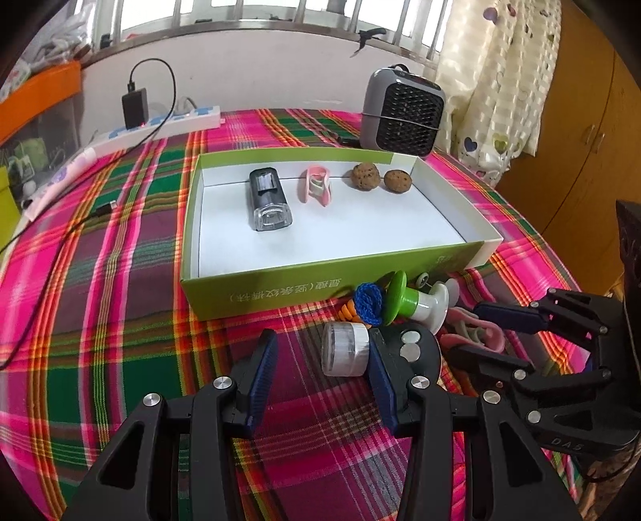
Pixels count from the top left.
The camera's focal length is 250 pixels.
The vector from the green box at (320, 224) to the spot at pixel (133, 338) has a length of 15.6 centimetres.
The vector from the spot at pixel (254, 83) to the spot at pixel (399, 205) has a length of 46.2 centimetres.
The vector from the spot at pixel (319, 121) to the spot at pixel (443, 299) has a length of 40.9 centimetres.
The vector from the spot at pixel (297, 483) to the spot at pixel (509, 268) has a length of 26.4 centimetres.
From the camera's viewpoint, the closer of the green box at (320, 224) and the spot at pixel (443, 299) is the spot at pixel (443, 299).
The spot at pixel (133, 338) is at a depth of 10.8 centimetres.
